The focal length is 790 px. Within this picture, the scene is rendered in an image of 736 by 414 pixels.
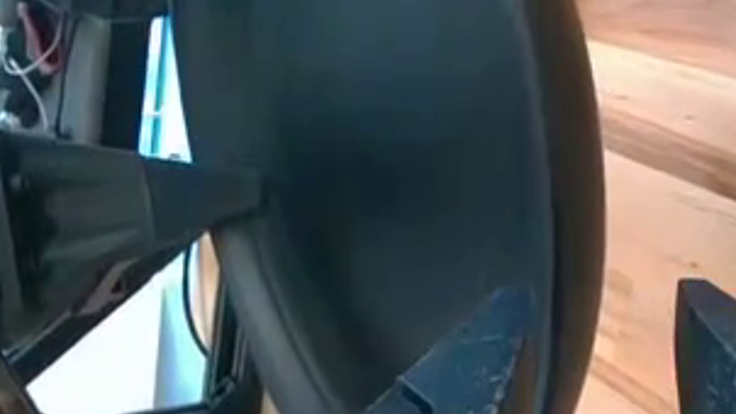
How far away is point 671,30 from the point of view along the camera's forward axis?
30.4 cm

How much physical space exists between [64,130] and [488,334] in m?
0.980

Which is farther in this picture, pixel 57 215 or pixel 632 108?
pixel 632 108

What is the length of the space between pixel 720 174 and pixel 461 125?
0.485 feet

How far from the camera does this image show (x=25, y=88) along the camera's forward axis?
3.573 ft

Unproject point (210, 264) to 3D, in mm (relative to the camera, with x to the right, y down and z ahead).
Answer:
(-131, 49, 729)

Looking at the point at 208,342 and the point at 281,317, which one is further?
the point at 208,342

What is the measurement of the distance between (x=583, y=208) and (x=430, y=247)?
8.5 cm

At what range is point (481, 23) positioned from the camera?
0.172m

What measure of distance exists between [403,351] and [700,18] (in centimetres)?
17.8

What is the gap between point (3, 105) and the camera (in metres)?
1.132

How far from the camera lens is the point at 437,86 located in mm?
194

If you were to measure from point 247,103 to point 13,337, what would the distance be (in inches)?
4.03

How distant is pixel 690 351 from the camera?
89mm

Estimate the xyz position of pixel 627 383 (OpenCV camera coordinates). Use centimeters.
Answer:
(11.2, 7.6, 32.8)

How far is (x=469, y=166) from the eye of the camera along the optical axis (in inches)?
7.42

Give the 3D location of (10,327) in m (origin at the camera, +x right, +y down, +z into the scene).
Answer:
(-0.107, 0.037, 0.268)

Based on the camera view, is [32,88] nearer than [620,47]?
No

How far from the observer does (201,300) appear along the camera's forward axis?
0.777 m

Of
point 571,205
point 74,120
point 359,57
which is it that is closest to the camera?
point 571,205

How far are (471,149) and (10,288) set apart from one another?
156 millimetres

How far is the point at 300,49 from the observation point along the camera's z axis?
0.830 ft

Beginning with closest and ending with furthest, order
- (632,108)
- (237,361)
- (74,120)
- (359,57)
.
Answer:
1. (359,57)
2. (632,108)
3. (237,361)
4. (74,120)
